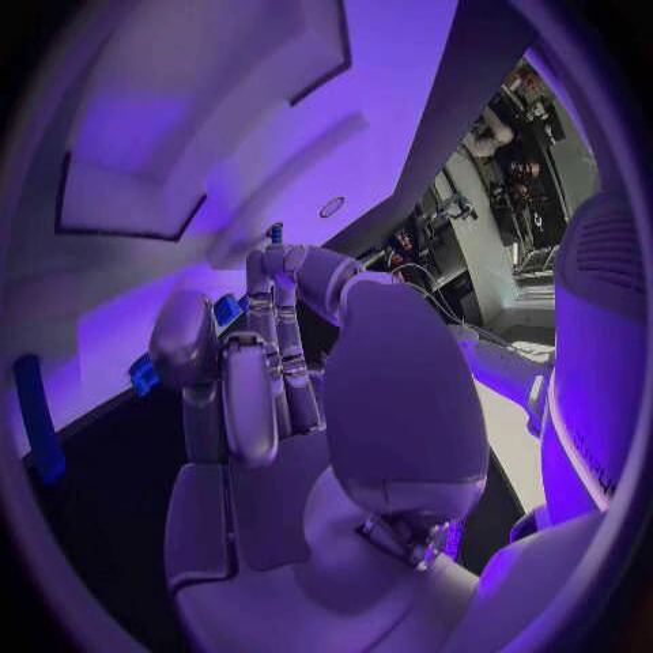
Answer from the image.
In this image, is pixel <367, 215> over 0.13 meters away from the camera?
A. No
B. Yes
B

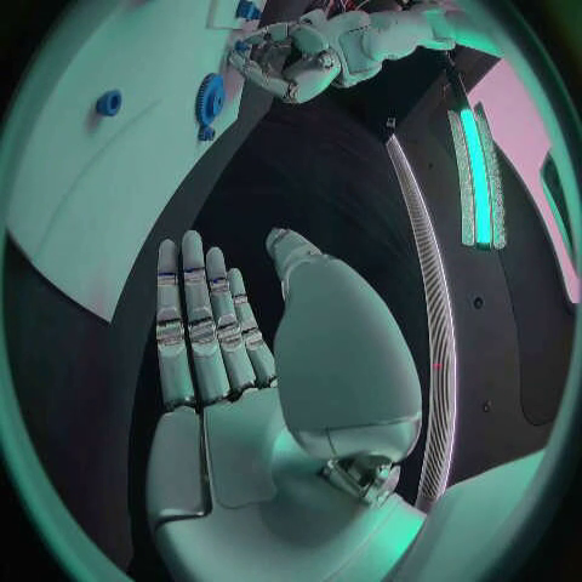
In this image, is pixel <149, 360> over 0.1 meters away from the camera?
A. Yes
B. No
A

